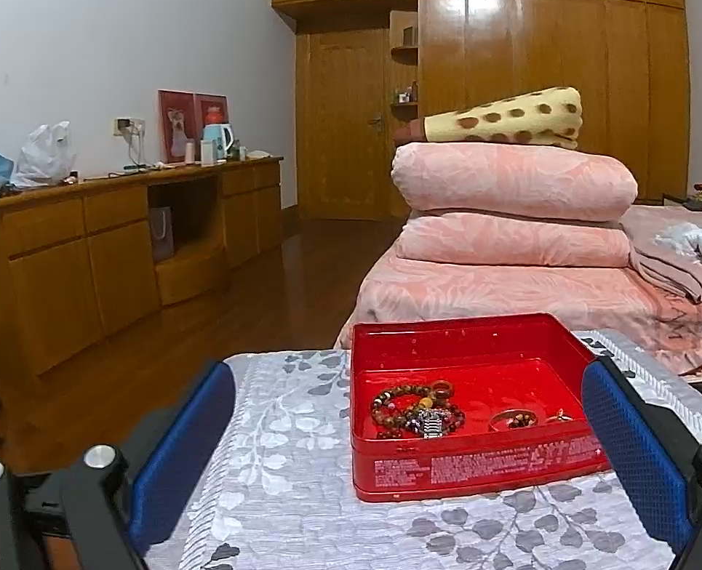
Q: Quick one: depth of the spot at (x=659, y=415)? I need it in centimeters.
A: 7.8
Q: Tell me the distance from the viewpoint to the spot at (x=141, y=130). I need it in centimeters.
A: 222.1
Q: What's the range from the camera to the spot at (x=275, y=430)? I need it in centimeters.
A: 43.4
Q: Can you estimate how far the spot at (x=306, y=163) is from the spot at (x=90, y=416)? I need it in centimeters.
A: 339.4
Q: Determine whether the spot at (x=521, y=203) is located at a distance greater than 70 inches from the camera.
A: no
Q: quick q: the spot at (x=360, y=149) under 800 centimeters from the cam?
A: yes
